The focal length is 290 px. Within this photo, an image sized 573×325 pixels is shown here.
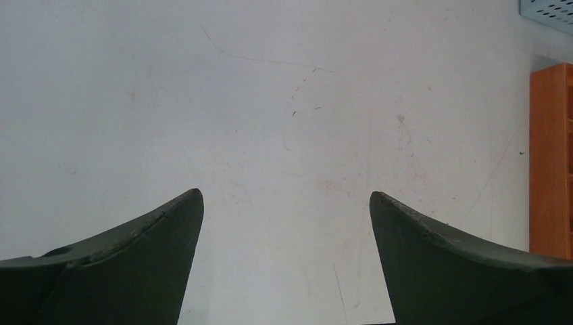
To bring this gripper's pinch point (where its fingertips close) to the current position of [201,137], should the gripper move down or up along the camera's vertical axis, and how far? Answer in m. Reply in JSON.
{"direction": "up", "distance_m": 0.045}

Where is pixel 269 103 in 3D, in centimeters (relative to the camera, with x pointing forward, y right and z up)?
(33.8, -2.2, 6.9)

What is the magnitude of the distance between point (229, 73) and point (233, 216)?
15.8 cm

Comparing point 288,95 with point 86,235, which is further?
point 288,95

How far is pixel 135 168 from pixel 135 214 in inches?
1.83

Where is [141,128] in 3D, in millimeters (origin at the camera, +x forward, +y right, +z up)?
(294, -149, 35)

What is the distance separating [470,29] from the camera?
1.469ft

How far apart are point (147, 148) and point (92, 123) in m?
0.055

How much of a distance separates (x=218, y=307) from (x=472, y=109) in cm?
44.4

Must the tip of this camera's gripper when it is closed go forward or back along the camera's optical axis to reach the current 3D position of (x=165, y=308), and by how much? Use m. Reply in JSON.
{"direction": "back", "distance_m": 0.044}

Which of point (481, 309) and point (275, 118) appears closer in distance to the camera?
point (481, 309)

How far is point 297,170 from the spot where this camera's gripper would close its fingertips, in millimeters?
194

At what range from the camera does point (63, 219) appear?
0.268 metres

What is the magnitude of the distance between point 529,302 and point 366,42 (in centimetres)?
38.4

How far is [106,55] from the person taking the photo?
11.32 inches

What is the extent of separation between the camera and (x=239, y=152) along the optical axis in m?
0.323

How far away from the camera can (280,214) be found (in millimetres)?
333

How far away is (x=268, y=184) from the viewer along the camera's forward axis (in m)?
0.331

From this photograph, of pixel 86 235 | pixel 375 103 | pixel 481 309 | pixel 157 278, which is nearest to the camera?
pixel 481 309

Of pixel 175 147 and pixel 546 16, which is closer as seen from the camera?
pixel 175 147

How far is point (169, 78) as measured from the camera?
30.5 centimetres

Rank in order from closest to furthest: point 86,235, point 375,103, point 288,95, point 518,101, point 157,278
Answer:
point 157,278 → point 86,235 → point 288,95 → point 375,103 → point 518,101

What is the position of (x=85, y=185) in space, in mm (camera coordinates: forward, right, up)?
(275, -194, -21)

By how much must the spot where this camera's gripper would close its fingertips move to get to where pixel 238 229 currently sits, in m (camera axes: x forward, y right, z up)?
(0.168, -0.053, -0.055)

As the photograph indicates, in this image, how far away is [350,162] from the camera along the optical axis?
36.6 centimetres

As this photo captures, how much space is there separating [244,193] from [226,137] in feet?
0.215

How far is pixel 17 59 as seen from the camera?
0.869 ft
